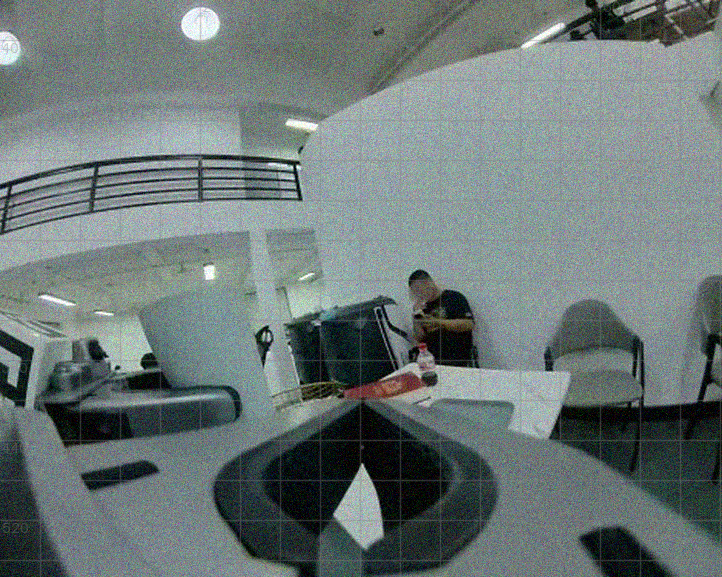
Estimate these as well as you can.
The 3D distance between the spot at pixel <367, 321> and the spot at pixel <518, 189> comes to 1.37 m.
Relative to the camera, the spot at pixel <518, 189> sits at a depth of 1.22 m.
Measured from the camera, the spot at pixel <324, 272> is 3.23 m away.
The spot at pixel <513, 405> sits 0.49 m from the camera.
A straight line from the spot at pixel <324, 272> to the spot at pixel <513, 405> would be 2.93 m long.
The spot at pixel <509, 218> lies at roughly 1.31 m from the camera.
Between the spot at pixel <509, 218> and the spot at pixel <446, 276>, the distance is 0.64 m.
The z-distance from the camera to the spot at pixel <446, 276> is 1.76 m.
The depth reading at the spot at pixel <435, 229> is 1.76 m.
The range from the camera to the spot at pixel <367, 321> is 1.74 m.
